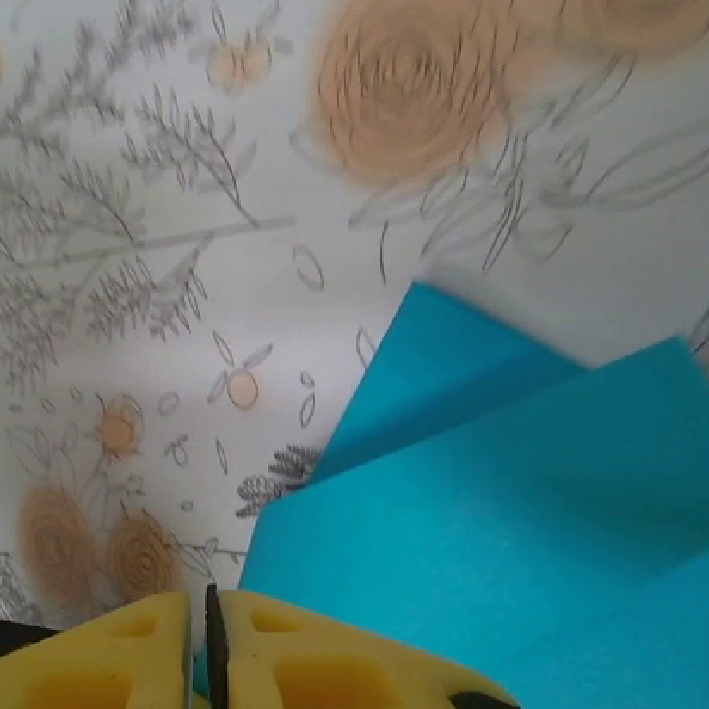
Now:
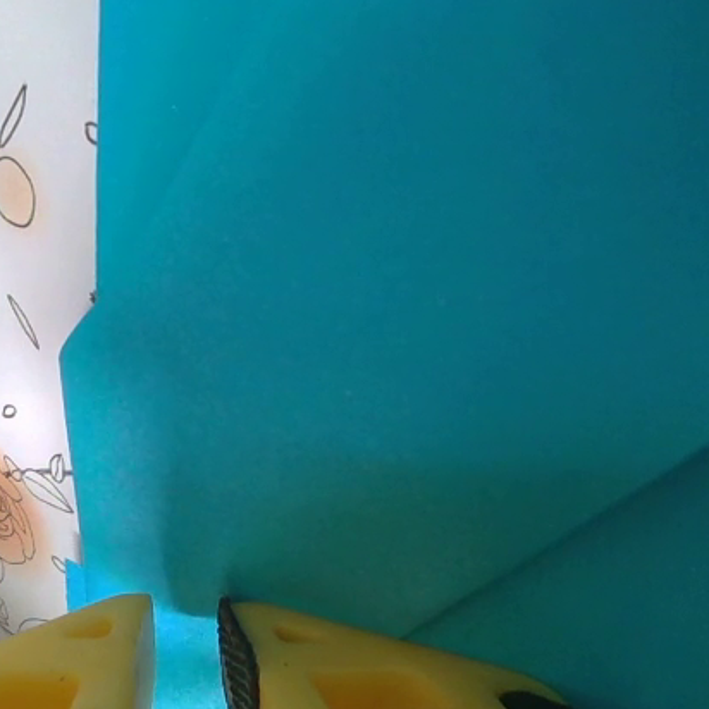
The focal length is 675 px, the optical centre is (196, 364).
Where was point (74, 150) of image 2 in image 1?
[291, 383]
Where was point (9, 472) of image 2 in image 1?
[169, 544]
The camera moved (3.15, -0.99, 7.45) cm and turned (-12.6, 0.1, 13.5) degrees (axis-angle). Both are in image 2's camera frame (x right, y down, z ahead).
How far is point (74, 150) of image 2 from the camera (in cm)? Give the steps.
In image 1: (291, 383)
Lens distortion: small
Without the rotation = (291, 383) rotated by (12.6, -0.1, -13.5) degrees = (276, 211)
Disparity in x = 276 - 74 = 202 px
Pixels from centre = 276 - 196 = 80 px
Depth = (focal length * move right - pixels from centre * move ahead) / disparity = (675 * 3.15 - 80 * 7.45) / 202 = (2126.25 - 596) / 202 = 1530.25 / 202 = 7.6 cm
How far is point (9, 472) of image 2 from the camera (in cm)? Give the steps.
In image 1: (169, 544)
Lens distortion: small
Without the rotation = (169, 544) rotated by (12.6, -0.1, -13.5) degrees = (193, 394)
Disparity in x = 193 - 9 = 184 px
Pixels from centre = 193 - 196 = -3 px
Depth = (focal length * move right - pixels from centre * move ahead) / disparity = (675 * 3.15 - (-3) * 7.45) / 184 = (2126.25 - (-22.35)) / 184 = 2148.6 / 184 = 11.7 cm
